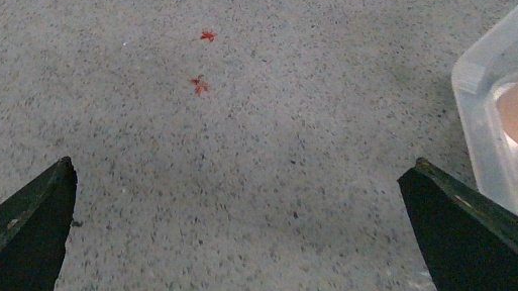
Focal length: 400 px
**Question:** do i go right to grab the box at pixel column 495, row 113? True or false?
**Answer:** True

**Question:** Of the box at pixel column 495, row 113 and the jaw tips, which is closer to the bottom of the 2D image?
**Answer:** The jaw tips

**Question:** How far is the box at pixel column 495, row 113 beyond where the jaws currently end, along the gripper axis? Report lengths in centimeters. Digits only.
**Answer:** 10.6

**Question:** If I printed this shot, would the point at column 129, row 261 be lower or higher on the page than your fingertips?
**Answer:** Lower

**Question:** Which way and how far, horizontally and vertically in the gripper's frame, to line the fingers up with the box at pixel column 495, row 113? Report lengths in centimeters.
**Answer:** 15.4 right, then 5.3 down

